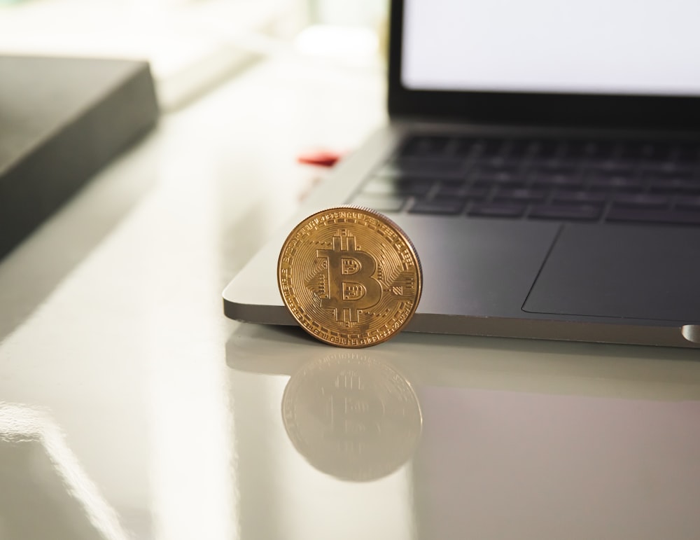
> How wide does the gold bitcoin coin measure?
~4.0 centimetres
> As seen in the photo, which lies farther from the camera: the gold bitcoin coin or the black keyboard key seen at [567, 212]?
the black keyboard key
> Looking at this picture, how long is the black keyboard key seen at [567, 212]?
~2.3 centimetres
